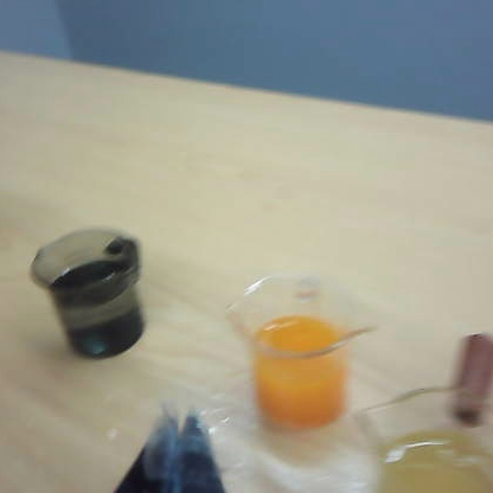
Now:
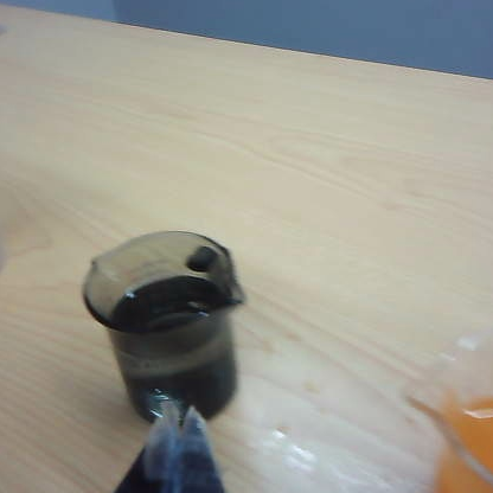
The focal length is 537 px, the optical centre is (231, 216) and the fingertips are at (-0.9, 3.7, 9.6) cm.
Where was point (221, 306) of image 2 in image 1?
[122, 269]
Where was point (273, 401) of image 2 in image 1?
[166, 337]
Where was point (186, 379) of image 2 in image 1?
[105, 323]
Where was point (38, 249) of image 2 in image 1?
[0, 251]
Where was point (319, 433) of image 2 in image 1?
[193, 352]
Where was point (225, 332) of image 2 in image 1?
[132, 293]
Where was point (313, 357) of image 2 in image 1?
[196, 309]
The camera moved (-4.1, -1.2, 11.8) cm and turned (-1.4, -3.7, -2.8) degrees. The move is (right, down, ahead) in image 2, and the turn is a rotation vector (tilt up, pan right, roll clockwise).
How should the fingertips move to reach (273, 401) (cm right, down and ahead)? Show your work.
In image 1: (166, 337)
Lens distortion: small
With the camera's turn undone = (166, 337) rotated by (1.4, 3.7, 2.8) degrees = (196, 320)
Parallax in y = 320 - 401 = -81 px
Pixels from centre = 320 - 216 = 104 px
Depth = (focal length * move down - pixels from centre * move ahead) / parallax = (537 * (-1.2) - 104 * 11.8) / (-81) = (-644.4 - 1227.2) / (-81) = -1871.6 / (-81) = 23.1 cm
Right of the camera = (x - centre x) * depth / focal length = (273 - 231) * 23.1 / 537 = 1.8 cm
Down from the camera = (y - centre y) * depth / focal length = (401 - 216) * 23.1 / 537 = 8.0 cm
From the fingertips = (right, down, depth) - fingertips = (1.8, 8.0, 23.1) - (-0.9, 3.7, 9.6) = (2.7, 4.3, 13.5) cm
Between the fingers? no
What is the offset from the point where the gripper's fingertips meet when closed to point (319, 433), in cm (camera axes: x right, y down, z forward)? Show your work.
In image 1: (193, 352)
Lens distortion: small
With the camera's turn undone = (193, 352) rotated by (1.4, 3.7, 2.8) degrees = (222, 337)
Parallax in x = 222 - 319 = -97 px
Pixels from centre = 222 - 231 = -9 px
Depth = (focal length * move right - pixels from centre * move ahead) / parallax = (537 * (-4.1) - (-9) * 11.8) / (-97) = (-2201.7 - (-106.2)) / (-97) = -2095.5 / (-97) = 21.6 cm
Right of the camera = (x - centre x) * depth / focal length = (319 - 231) * 21.6 / 537 = 3.5 cm
Down from the camera = (y - centre y) * depth / focal length = (433 - 216) * 21.6 / 537 = 8.7 cm
From the fingertips = (right, down, depth) - fingertips = (3.5, 8.7, 21.6) - (-0.9, 3.7, 9.6) = (4.4, 5.0, 12.0) cm
Between the fingers? no
